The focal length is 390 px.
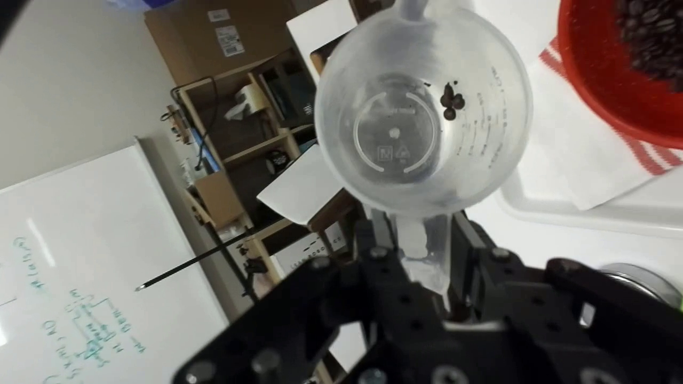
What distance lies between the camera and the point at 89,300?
6.783 ft

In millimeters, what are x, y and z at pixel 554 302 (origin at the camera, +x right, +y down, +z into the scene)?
(53, 27, 98)

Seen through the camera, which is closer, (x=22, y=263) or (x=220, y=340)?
(x=220, y=340)

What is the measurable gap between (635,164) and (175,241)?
7.484ft

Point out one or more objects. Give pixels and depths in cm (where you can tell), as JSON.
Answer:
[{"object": "clear jar", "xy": [419, 115]}, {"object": "towel", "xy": [570, 155], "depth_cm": 39.4}]

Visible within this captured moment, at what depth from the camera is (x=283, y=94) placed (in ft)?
5.483

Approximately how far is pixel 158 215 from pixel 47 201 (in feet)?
1.731

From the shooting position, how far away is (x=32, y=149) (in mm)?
2028

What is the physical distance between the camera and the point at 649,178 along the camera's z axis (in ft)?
1.121

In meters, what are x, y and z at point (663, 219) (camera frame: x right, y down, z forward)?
(0.280, 0.023, 0.342)

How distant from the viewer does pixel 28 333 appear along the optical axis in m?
1.960

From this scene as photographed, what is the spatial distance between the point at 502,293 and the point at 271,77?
1791mm

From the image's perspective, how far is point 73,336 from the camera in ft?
6.650

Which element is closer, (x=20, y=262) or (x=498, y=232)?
(x=498, y=232)

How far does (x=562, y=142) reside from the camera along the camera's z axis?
15.56 inches

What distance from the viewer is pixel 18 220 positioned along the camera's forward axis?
1.979 metres

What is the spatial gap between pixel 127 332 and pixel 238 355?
243.7cm

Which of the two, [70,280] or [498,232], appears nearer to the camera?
[498,232]
